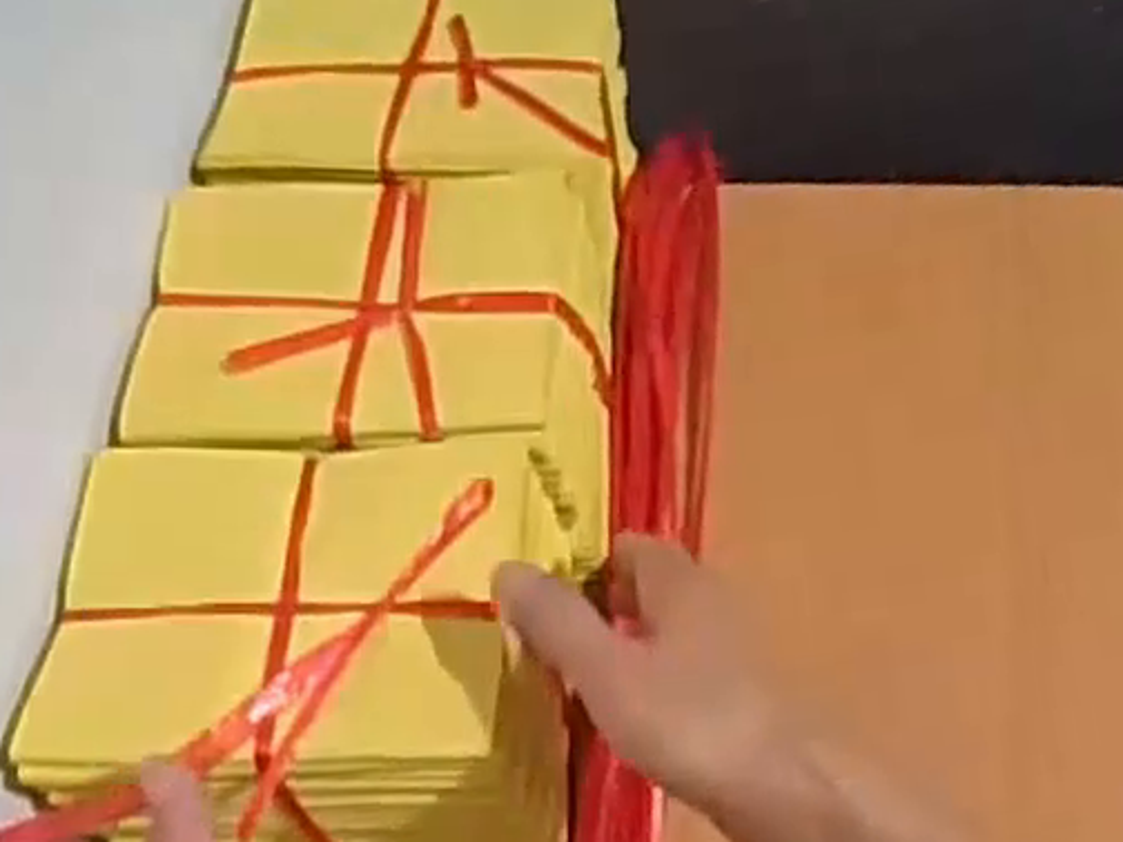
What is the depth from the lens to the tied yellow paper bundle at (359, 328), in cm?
62.7
